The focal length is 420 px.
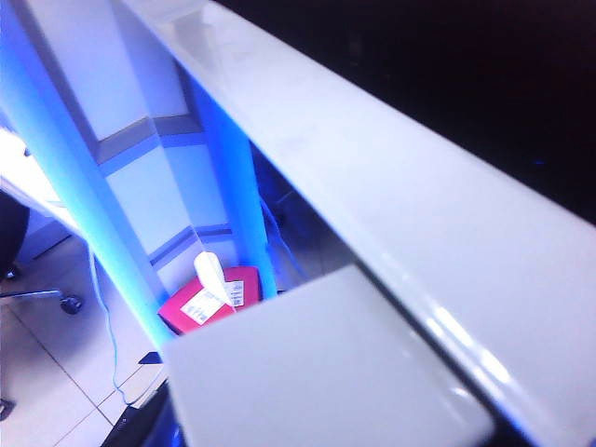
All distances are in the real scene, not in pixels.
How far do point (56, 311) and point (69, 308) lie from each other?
79 mm

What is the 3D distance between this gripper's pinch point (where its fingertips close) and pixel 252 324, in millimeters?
38

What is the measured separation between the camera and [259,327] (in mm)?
64

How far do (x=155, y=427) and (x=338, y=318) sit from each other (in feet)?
0.14

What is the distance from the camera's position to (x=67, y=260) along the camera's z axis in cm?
149.7

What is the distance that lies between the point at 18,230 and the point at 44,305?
1.279 feet

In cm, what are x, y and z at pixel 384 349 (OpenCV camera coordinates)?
(1.1, 1.8, 6.0)

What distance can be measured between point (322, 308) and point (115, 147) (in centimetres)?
43.3

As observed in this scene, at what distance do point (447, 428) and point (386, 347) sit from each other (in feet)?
0.04

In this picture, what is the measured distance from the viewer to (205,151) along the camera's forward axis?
37.2 cm

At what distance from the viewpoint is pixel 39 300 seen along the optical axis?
1.39 meters

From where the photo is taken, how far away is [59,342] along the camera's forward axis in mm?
1261

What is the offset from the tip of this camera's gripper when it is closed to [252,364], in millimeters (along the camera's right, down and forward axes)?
(2, -17, -36)

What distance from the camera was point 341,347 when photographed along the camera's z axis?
0.198 feet

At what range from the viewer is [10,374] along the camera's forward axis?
3.911ft

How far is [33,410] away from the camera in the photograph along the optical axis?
110.5 centimetres

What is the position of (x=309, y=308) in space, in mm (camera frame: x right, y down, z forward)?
(1, 13, 66)

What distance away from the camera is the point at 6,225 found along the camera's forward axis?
106.1cm

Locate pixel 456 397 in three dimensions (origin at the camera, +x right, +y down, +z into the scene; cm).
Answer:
(1.9, 2.2, 5.4)
